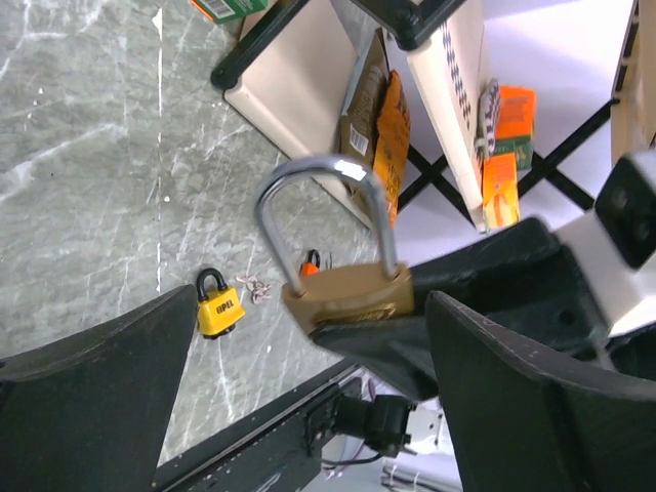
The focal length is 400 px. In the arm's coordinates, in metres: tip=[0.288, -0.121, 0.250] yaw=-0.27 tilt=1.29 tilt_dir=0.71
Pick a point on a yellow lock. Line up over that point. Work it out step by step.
Yellow lock: at (219, 311)
Spot straight below the gripper: left of the image
Error right in the image ≈ 0.183 m
Error up in the image ≈ -0.034 m
Image right, in the arm's axes = (cos(yaw), sin(yaw)) = (cos(-0.27), sin(-0.27)) = (0.964, -0.267)
Image up, in the arm's axes = (-sin(yaw), cos(yaw)) = (0.267, 0.964)
Move = error right × image right + error up × image up = 0.183 × (0.964, -0.267) + (-0.034) × (0.267, 0.964) = (0.167, -0.082) m
New position = tip + move = (0.288, -0.121) + (0.167, -0.082) = (0.455, -0.203) m
Length of the move = √(0.167² + (-0.082)²) = 0.186 m
Lined up before moving (within 0.02 m)? 0.186 ≥ 0.02, so no
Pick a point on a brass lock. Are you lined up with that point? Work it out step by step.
Brass lock: at (349, 295)
Spot straight below the gripper: left of the image
Error right in the image ≈ 0.033 m
Error up in the image ≈ -0.001 m
Image right, in the arm's axes = (cos(yaw), sin(yaw)) = (cos(-0.27), sin(-0.27)) = (0.964, -0.267)
Image up, in the arm's axes = (-sin(yaw), cos(yaw)) = (0.267, 0.964)
Move = error right × image right + error up × image up = 0.033 × (0.964, -0.267) + (-0.001) × (0.267, 0.964) = (0.032, -0.010) m
New position = tip + move = (0.288, -0.121) + (0.032, -0.010) = (0.320, -0.131) m
Length of the move = √(0.032² + (-0.010)²) = 0.034 m
Lined up (within 0.02 m)? 0.034 ≥ 0.02, so no
